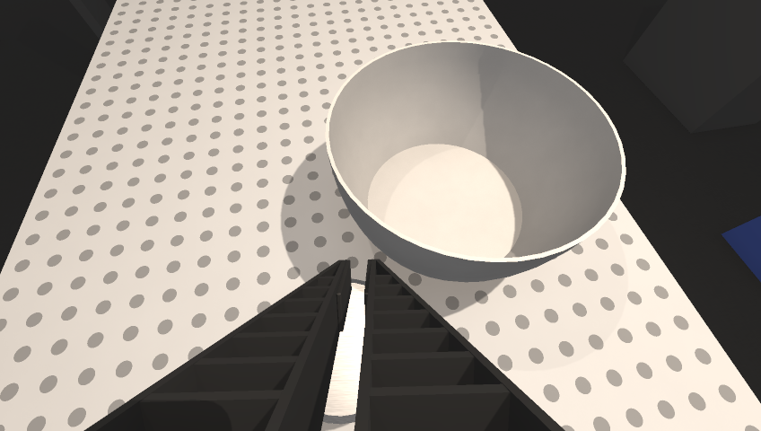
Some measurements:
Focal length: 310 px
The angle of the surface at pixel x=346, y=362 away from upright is 90 deg.
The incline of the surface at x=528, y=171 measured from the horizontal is 68 deg.
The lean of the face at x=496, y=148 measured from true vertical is 25 deg.
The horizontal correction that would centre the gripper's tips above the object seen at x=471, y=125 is 12.7 cm.
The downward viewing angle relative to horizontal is 60 deg.
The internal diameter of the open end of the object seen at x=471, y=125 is 18.5 cm.
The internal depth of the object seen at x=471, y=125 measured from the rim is 9.2 cm.
